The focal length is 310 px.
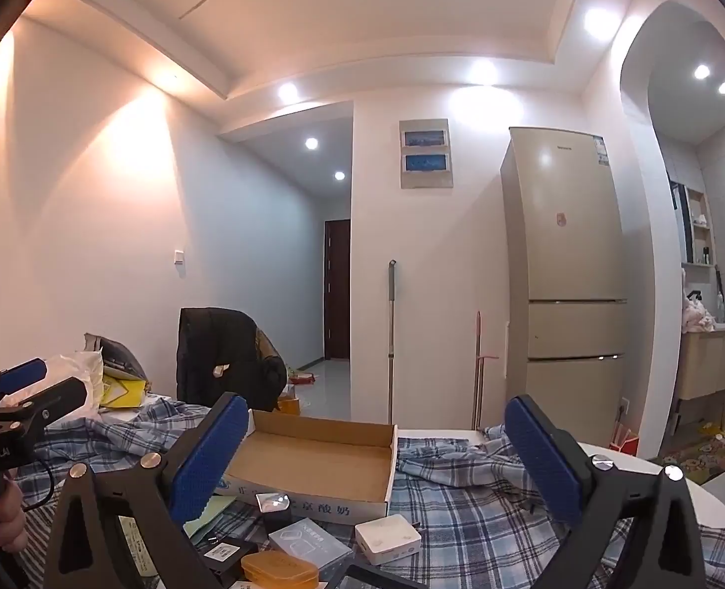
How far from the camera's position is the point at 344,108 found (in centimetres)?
199.5

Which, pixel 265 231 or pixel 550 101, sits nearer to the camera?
pixel 550 101

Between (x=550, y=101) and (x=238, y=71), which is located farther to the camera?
(x=238, y=71)

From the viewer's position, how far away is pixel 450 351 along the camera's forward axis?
1.68 metres

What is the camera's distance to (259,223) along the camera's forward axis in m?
2.99

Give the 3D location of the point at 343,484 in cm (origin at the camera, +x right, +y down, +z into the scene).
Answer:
(-2.5, 23.1, 32.2)

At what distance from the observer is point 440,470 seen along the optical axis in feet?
1.12

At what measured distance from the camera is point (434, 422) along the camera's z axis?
5.500ft

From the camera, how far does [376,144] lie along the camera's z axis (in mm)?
1840

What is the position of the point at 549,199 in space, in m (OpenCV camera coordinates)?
(0.809, -0.425, 1.106)

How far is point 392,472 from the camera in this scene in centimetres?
29.2

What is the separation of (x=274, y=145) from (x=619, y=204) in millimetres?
2927

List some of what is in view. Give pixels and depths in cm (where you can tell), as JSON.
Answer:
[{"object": "grey-blue box", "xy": [310, 542], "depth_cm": 19.8}, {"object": "orange case", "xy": [279, 572]}, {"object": "empty shallow cardboard box", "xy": [316, 460], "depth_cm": 38.0}, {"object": "plaid cloth", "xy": [475, 532], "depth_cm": 21.9}, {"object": "white box", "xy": [388, 537], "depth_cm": 20.6}, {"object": "white table", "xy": [718, 503]}]

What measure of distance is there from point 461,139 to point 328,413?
229.9 cm

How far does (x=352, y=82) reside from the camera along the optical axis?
1.79 metres

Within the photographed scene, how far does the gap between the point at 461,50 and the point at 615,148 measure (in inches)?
44.08

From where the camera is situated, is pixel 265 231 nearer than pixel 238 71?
No

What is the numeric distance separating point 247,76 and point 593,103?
8.100ft
